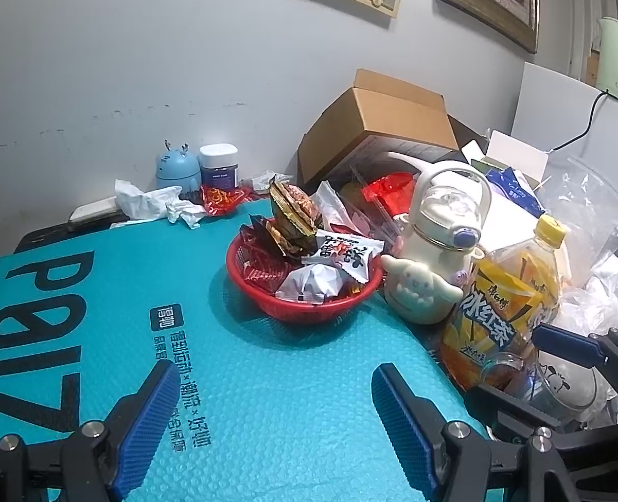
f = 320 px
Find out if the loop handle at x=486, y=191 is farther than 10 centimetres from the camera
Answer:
yes
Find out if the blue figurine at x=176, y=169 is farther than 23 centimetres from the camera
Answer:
yes
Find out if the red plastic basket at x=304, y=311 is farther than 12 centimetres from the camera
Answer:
yes
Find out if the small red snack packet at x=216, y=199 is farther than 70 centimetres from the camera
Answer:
no
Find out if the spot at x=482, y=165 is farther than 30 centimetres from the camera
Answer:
yes
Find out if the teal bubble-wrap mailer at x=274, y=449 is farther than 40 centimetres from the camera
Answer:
no
